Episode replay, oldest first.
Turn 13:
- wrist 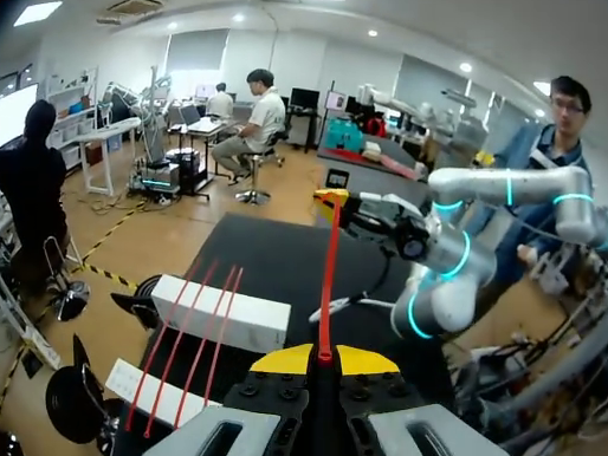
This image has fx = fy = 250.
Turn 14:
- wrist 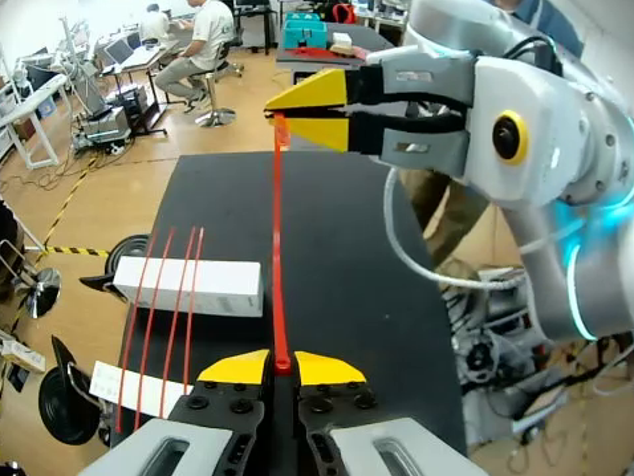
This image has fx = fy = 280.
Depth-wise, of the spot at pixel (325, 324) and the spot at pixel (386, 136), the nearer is the spot at pixel (386, 136).
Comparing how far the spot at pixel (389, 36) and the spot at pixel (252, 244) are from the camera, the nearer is the spot at pixel (252, 244).
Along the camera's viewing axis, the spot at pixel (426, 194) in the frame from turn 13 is 179 centimeters out.
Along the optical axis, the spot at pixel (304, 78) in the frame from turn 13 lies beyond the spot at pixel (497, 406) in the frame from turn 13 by 373 centimeters.
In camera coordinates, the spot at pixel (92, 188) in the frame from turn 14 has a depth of 175 centimeters.
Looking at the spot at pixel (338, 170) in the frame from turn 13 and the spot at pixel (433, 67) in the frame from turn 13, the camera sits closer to the spot at pixel (338, 170) in the frame from turn 13.
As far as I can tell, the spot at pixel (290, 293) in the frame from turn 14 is 57 centimeters from the camera.
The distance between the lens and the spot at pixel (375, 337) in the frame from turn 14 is 53 centimeters.
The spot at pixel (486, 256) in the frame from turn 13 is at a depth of 41 centimeters.
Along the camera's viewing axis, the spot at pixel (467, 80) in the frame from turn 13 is 375 centimeters out.
